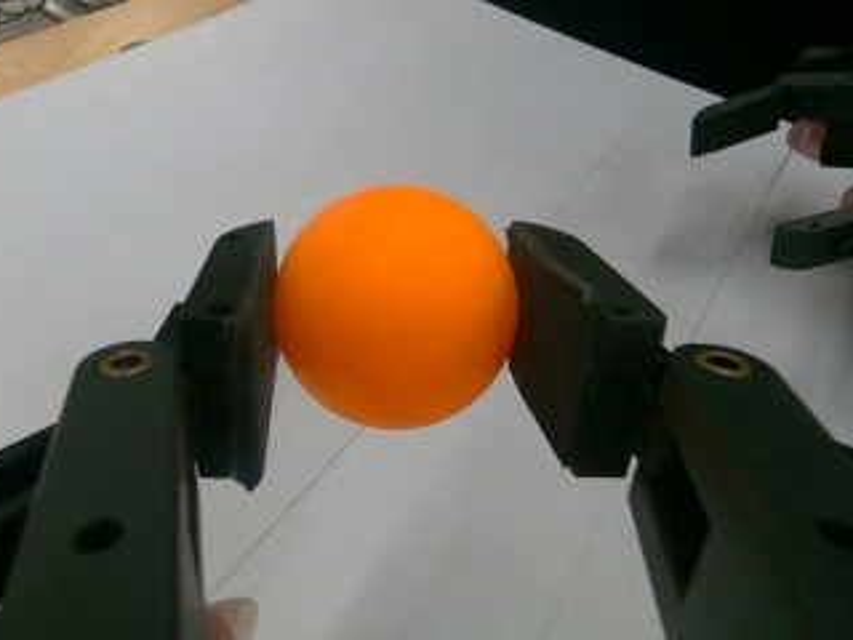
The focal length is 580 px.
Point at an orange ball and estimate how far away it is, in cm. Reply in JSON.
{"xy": [395, 313], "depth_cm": 9.0}
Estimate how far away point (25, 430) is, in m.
0.216
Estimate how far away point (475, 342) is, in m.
0.095
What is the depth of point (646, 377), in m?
0.083
